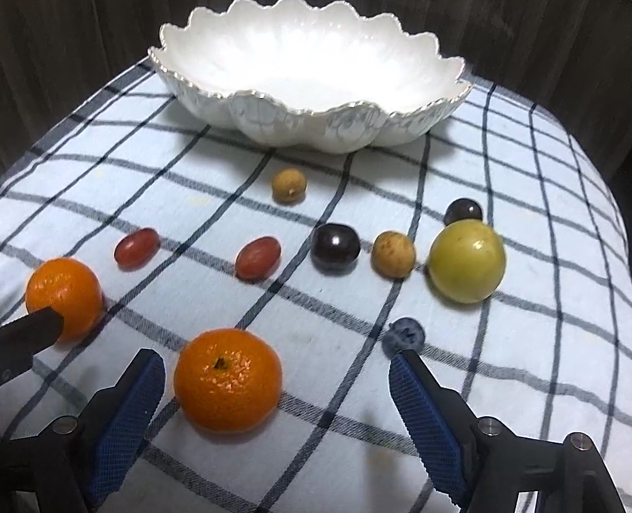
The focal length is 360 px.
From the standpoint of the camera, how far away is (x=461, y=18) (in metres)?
0.527

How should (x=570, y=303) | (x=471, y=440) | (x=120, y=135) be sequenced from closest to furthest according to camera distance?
(x=471, y=440)
(x=570, y=303)
(x=120, y=135)

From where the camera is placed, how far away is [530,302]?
8.15 inches

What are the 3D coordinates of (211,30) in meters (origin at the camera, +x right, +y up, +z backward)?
(-0.107, 0.246, -0.316)

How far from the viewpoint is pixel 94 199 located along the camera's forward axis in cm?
21.7

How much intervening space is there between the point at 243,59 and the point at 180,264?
0.267m

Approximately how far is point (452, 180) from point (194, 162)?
0.679ft

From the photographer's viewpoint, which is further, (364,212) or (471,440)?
(364,212)

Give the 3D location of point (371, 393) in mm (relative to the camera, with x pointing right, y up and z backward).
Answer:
(28, -67, -164)

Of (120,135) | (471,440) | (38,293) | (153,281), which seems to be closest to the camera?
(471,440)

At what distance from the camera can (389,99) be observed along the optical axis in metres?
0.331

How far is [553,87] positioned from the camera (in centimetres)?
54.8

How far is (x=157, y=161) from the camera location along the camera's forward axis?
0.810 feet

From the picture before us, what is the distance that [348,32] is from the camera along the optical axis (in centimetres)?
36.2

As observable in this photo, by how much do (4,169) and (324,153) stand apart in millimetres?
854

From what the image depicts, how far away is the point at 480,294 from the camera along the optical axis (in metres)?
0.186

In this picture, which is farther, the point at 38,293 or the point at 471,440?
the point at 38,293

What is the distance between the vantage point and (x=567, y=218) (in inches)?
10.42

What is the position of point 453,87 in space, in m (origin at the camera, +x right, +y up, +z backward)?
(0.124, 0.146, -0.271)

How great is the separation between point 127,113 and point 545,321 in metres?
0.385

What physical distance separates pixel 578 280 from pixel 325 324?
20.4 cm

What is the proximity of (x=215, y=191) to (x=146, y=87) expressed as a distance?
0.614ft

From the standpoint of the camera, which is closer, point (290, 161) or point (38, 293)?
point (38, 293)
